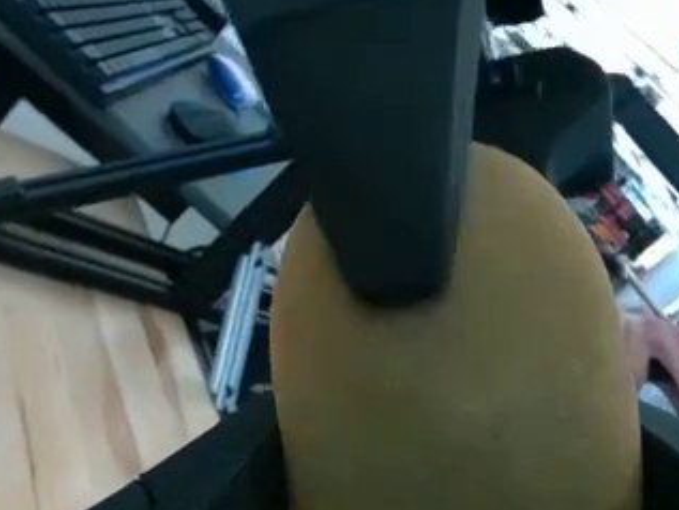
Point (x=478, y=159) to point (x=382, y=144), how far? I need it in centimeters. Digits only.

1.7

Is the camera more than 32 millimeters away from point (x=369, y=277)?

Yep.

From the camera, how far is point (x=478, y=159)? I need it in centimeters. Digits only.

8.9

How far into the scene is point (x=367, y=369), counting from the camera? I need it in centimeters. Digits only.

8.1

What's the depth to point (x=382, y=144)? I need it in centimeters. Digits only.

7.8

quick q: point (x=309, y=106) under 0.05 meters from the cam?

Nope.

